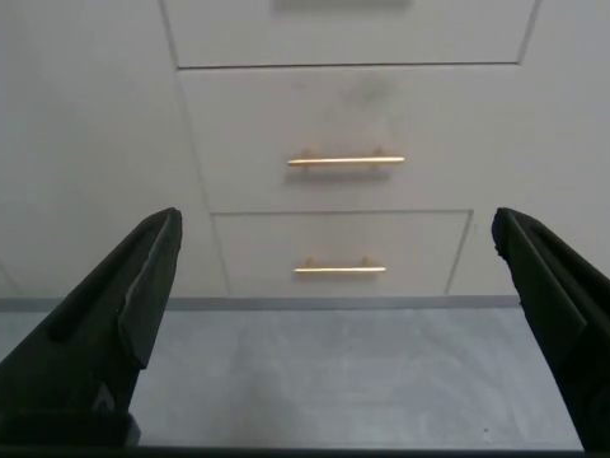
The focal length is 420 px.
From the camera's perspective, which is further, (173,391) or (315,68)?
(173,391)

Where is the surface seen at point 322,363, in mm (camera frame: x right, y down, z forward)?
(31, 243, 754)

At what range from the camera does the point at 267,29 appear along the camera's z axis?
0.47m

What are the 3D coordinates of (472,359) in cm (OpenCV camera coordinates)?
(30.2, 23.5, 74.7)

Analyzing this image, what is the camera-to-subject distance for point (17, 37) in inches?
18.71

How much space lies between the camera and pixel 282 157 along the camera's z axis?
0.59 metres

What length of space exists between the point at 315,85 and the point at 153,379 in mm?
577

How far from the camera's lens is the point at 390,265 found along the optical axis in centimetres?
76.6

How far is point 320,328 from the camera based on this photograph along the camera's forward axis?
2.640 feet

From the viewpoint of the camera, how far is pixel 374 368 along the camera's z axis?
74.3 centimetres

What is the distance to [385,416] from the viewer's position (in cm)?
68.5

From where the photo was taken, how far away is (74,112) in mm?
544

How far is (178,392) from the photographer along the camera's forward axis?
726 millimetres

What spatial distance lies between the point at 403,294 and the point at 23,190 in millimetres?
685

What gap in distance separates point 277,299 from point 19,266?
1.571 ft

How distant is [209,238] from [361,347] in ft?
1.12

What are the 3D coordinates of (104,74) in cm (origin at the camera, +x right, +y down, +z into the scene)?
(-24.4, -18.9, 50.8)

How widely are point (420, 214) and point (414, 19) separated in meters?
0.31

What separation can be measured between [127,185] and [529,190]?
2.018ft

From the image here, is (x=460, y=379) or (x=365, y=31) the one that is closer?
(x=365, y=31)

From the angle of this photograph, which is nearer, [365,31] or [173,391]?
[365,31]
